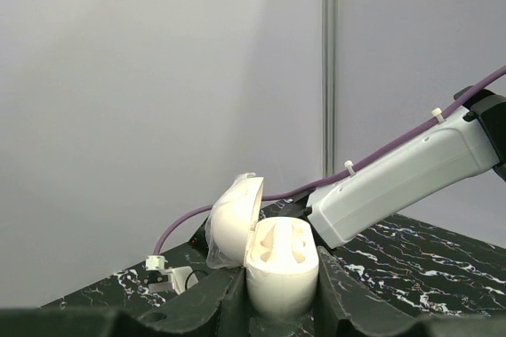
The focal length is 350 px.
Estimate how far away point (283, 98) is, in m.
0.90
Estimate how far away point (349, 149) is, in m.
1.01
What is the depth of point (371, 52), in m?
0.86
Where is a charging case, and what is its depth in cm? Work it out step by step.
Position in the image: (276, 248)
Edges: (232, 185), (308, 310)
Size in the image = sqrt((308 - 232)^2 + (310 - 185)^2) = 146 px
Real size ≈ 5.2 cm
Depth = focal length * real size / size in the image = 350 * 5.2 / 146 = 12.5 cm
